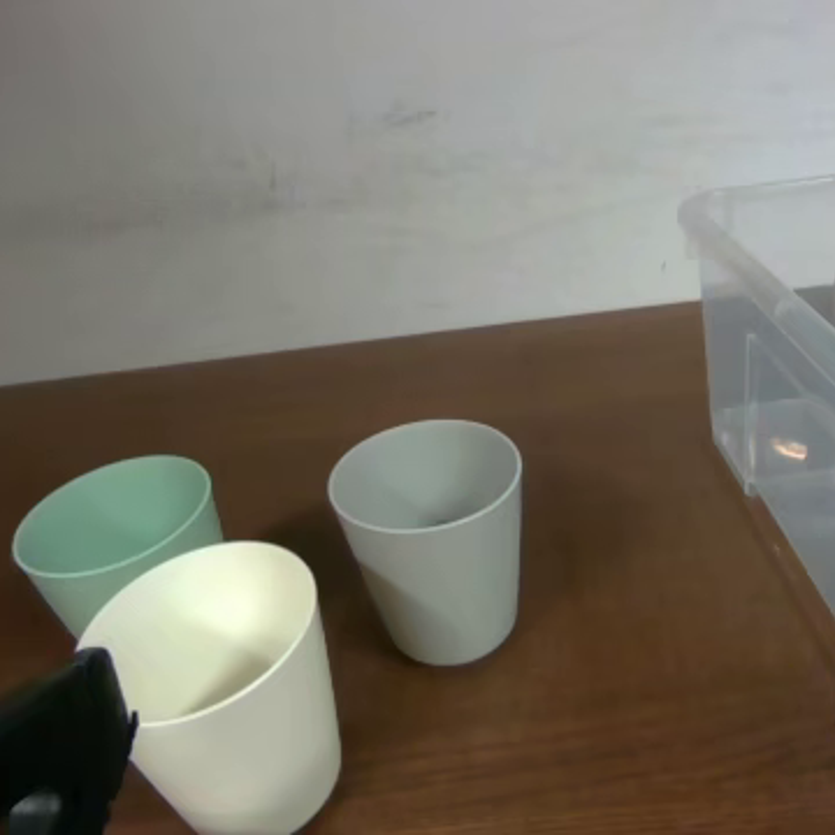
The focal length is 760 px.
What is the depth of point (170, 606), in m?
0.266
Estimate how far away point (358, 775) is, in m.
0.278
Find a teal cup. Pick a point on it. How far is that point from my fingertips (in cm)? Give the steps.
Where the fingertips would meet: at (485, 686), depth ≈ 9.5 cm
Teal cup: at (128, 518), depth ≈ 33.7 cm
Ahead = object depth − fingertip depth = 33.7 − 9.5 = 24.2 cm
Right of the fingertips ≈ -16.3 cm
Down from the fingertips ≈ 1.1 cm
Straight-line distance = √(ahead² + right² + down²) = √(24.2² + (-16.3)² + 1.1²) = 29.2 cm
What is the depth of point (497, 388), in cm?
53.3
